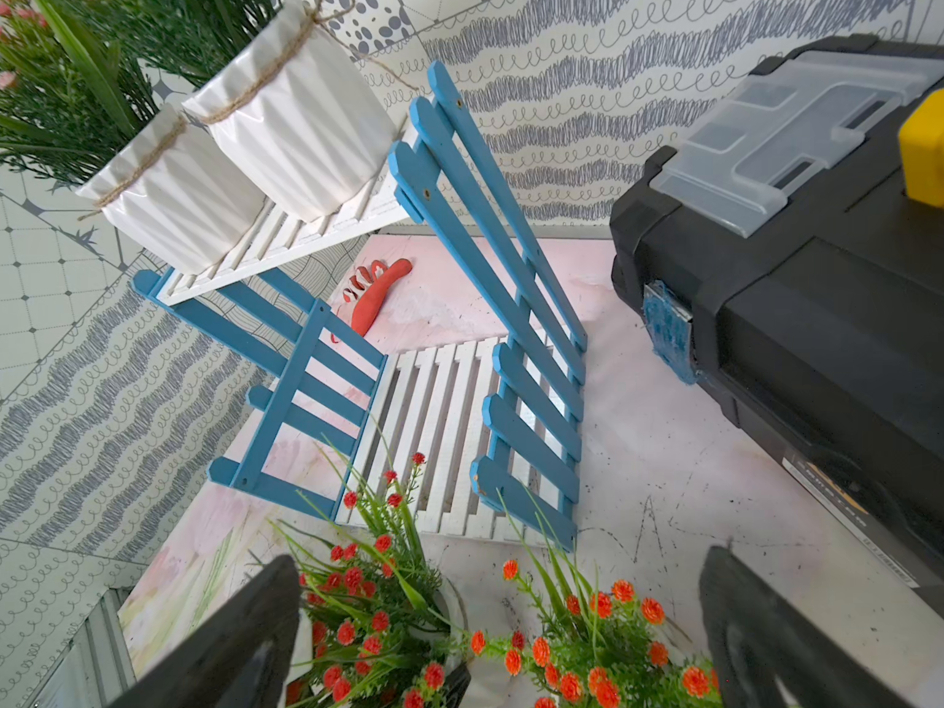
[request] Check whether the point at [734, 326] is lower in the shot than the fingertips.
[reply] no
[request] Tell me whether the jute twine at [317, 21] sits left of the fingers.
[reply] yes
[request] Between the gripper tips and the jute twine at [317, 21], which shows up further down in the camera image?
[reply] the gripper tips
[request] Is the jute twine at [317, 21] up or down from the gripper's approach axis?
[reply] up
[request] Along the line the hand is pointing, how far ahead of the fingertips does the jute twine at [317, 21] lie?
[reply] 209 millimeters
